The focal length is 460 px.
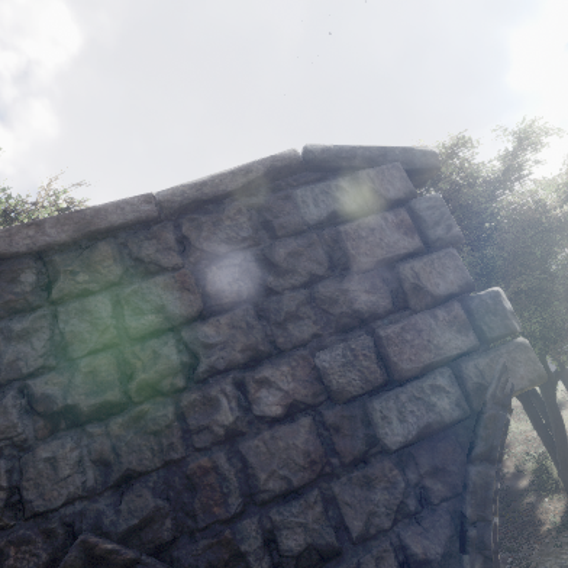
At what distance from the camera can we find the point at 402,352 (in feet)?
11.0

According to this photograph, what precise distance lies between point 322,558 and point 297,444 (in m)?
0.64

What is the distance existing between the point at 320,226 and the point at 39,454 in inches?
94.5

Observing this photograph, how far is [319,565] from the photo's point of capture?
116 inches

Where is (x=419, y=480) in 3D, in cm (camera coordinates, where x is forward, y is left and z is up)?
(314, -89, -125)

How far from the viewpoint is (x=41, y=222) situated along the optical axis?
11.3 feet

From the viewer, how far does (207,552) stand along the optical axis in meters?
2.93

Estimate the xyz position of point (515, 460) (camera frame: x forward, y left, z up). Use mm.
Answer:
(15969, -7764, -5791)

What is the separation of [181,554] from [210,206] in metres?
2.29

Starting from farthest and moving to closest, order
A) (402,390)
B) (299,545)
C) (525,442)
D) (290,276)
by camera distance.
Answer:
1. (525,442)
2. (290,276)
3. (402,390)
4. (299,545)

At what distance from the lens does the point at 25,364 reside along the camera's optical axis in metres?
3.17

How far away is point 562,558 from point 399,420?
10689mm

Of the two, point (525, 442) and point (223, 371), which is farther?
point (525, 442)

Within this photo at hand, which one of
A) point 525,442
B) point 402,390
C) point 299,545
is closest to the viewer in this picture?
point 299,545

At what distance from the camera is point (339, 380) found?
3.23m

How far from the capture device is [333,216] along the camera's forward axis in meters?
3.68

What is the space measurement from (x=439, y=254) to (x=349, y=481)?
178 cm

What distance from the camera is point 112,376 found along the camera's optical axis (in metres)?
3.19

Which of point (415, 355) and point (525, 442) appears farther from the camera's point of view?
point (525, 442)

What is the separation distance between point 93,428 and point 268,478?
114 centimetres

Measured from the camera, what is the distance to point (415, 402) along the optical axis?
324 centimetres

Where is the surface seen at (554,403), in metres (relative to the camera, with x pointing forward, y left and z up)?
(12.29, -7.10, -3.07)

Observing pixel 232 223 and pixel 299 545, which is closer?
pixel 299 545
